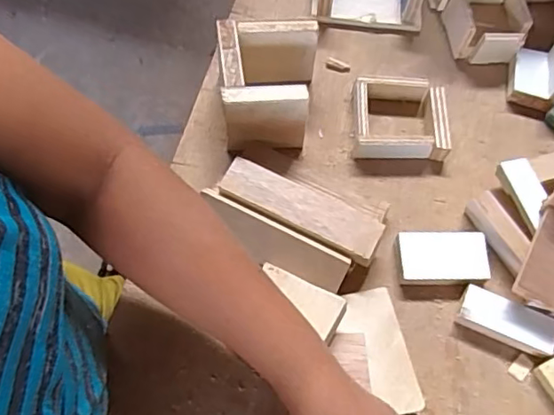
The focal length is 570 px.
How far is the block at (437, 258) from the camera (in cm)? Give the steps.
Edge pixels: (397, 258), (488, 258)
Actual size ≈ 8.1 cm
Size in pixels = 488 - 397 = 91 px
Depth = focal length * actual size / size in pixels = 570 * 8.1 / 91 = 50.7 cm
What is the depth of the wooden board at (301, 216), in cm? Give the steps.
Edge pixels: (227, 168), (377, 245)
Actual size ≈ 14.6 cm
Size in pixels = sqrt((377 - 227)^2 + (245 - 168)^2) = 169 px
Depth = focal length * actual size / size in pixels = 570 * 14.6 / 169 = 49.2 cm
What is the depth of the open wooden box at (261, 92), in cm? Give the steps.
Edge pixels: (272, 21), (273, 147)
Actual size ≈ 12.0 cm
Size in pixels = sqrt((273 - 272)^2 + (147 - 21)^2) = 126 px
Depth = focal length * actual size / size in pixels = 570 * 12.0 / 126 = 54.3 cm
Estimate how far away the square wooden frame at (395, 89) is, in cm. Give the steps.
Edge pixels: (353, 119), (449, 119)
Actual size ≈ 9.4 cm
Size in pixels = 449 - 353 = 96 px
Depth = focal length * actual size / size in pixels = 570 * 9.4 / 96 = 55.8 cm
